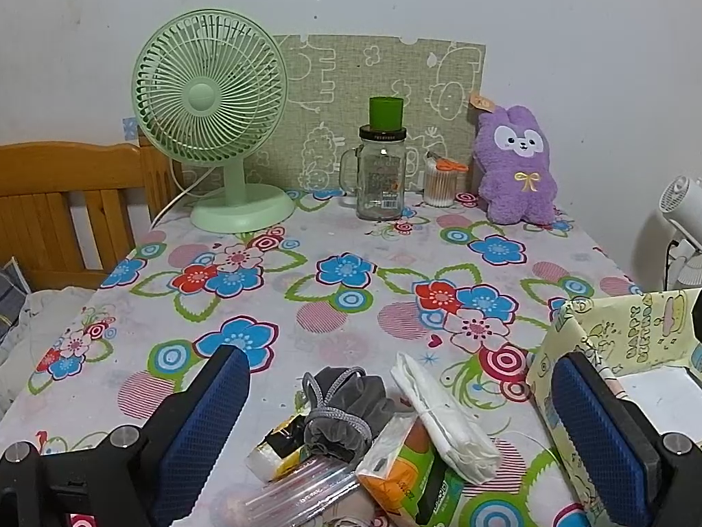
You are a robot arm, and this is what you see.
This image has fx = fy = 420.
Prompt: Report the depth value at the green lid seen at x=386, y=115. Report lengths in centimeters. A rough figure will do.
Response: The depth is 62 centimeters.

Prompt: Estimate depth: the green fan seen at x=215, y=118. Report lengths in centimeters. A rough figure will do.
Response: About 50 centimeters.

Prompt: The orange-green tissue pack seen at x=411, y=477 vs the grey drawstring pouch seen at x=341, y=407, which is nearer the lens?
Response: The orange-green tissue pack.

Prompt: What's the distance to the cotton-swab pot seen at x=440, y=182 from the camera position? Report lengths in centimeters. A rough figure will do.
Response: Somewhere near 72 centimeters.

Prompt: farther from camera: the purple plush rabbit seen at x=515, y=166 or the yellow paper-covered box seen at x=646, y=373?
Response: The purple plush rabbit is deeper.

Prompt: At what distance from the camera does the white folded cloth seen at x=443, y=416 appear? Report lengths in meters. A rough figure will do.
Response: It's 0.24 meters away.

